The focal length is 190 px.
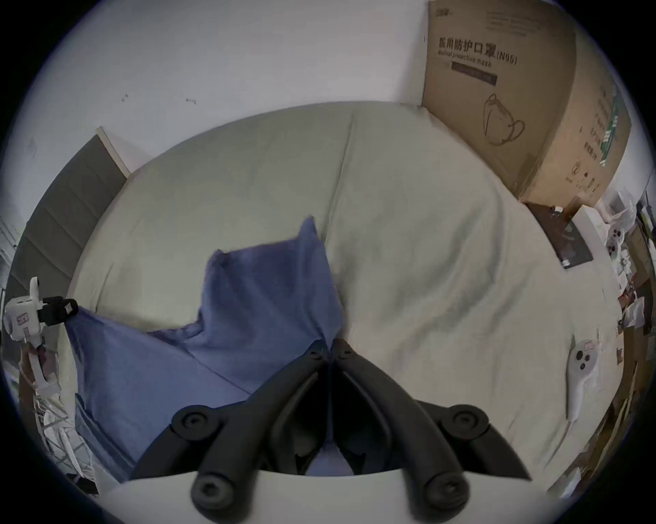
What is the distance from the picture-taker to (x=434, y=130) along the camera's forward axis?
0.397 meters

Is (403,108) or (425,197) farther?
(403,108)

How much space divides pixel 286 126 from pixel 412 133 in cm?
33.3

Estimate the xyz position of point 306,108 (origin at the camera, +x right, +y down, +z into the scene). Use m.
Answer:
(-0.073, -0.523, 0.525)

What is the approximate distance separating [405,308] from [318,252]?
0.111 metres

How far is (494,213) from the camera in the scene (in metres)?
0.239

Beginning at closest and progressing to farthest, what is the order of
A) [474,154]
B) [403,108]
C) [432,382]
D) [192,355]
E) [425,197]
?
[432,382], [192,355], [425,197], [474,154], [403,108]

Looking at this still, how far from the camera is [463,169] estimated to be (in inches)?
11.77

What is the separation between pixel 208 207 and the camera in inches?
11.61

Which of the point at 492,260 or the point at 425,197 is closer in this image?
the point at 492,260

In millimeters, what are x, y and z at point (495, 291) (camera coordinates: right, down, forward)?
(207, 36, 179)

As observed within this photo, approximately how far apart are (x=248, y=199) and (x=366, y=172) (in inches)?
7.83

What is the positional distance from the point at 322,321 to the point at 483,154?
0.535 meters

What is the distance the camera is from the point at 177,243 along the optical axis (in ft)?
0.858

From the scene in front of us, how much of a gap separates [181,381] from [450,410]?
247mm

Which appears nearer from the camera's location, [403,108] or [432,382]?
[432,382]

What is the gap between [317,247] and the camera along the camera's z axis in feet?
0.722

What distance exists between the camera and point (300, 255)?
21.8 centimetres

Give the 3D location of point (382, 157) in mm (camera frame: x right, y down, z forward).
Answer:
(102, -197, 320)

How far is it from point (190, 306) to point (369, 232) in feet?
0.813

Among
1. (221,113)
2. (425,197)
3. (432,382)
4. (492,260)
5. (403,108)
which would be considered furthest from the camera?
(221,113)

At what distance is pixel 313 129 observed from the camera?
412mm

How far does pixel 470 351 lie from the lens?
6.01 inches
